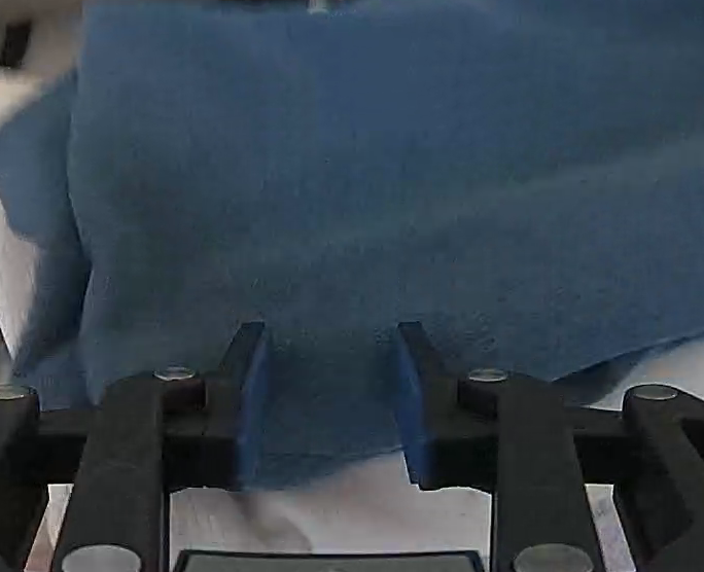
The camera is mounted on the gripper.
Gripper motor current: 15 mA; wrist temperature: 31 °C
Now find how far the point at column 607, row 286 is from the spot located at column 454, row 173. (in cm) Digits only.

4.7

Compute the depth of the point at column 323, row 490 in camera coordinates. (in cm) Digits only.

18.4

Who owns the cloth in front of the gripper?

The photo can't show who owns the cloth, so I can't tell.

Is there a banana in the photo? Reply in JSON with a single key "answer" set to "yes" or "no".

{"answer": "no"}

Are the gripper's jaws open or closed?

The gripper's jaws are open.

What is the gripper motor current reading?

The gripper motor current is 15 mA.

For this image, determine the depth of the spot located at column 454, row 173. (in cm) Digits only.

18.7

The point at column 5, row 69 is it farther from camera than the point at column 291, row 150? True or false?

true

